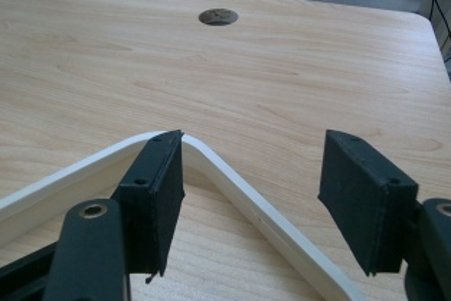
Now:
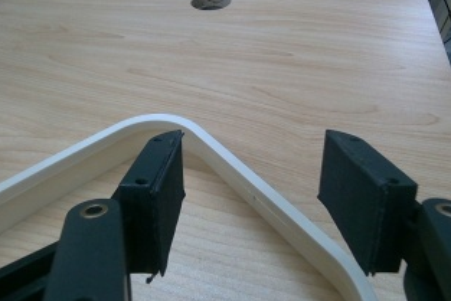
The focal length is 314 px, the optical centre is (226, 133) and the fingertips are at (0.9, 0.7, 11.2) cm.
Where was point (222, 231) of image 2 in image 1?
[226, 251]
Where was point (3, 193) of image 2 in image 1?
[11, 207]
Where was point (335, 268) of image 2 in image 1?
[338, 294]
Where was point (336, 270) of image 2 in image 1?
[339, 296]
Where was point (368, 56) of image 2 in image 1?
[372, 79]
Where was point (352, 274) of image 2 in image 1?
[353, 297]
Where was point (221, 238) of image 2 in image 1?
[224, 258]
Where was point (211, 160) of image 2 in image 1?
[215, 177]
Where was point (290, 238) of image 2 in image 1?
[294, 261]
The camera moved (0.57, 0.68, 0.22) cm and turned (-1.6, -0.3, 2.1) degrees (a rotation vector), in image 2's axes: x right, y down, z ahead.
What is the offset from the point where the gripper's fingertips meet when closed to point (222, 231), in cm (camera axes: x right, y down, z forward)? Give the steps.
Match in image 1: (226, 251)
Lens distortion: small
Corrected for the turn = (226, 251) rotated by (1.6, 0.3, -2.1) degrees = (232, 241)
Disparity in x = 232 - 222 = 10 px
Pixels from centre = 232 - 226 = 6 px
Depth = (focal length × move right - pixels from centre × move ahead) / disparity = (314 × 0.57 - 6 × 0.22) / 10 = (178.98 - 1.32) / 10 = 177.66 / 10 = 17.8 cm
Right of the camera = (x - centre x) × depth / focal length = (222 - 226) × 17.8 / 314 = -0.2 cm
Down from the camera = (y - centre y) × depth / focal length = (231 - 133) × 17.8 / 314 = 5.6 cm
Offset = (right, down, depth) - fingertips = (-0.2, 5.6, 17.8) - (0.9, 0.7, 11.2) = (-1.1, 4.9, 6.6) cm
Between the fingers? no
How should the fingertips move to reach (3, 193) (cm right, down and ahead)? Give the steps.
Match in image 1: (11, 207)
Lens distortion: small, but the parallax is too slight for a reliable depth
Depth ≈ 15.9 cm
Right of the camera = (x - centre x) × depth / focal length = (3 - 226) × 15.9 / 314 = -11.3 cm
Down from the camera = (y - centre y) × depth / focal length = (193 - 133) × 15.9 / 314 = 3.0 cm
Offset = (right, down, depth) - fingertips = (-11.3, 3.0, 15.9) - (0.9, 0.7, 11.2) = (-12.2, 2.3, 4.7) cm
Between the fingers? no
